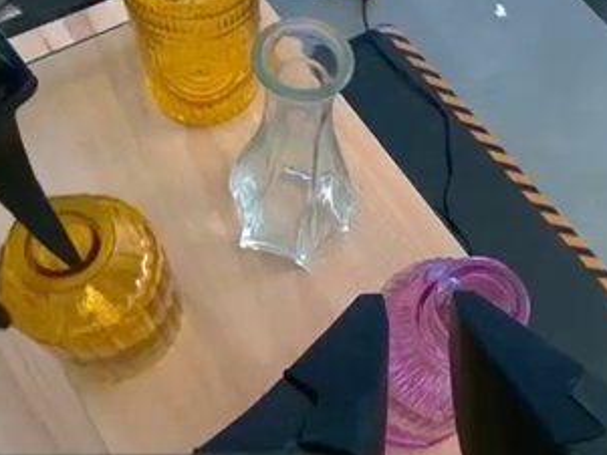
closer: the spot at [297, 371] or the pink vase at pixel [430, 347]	The spot at [297, 371]
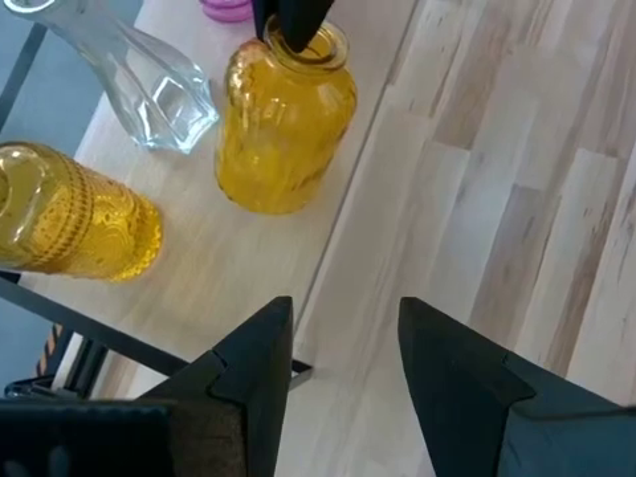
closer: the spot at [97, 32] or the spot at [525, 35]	The spot at [97, 32]
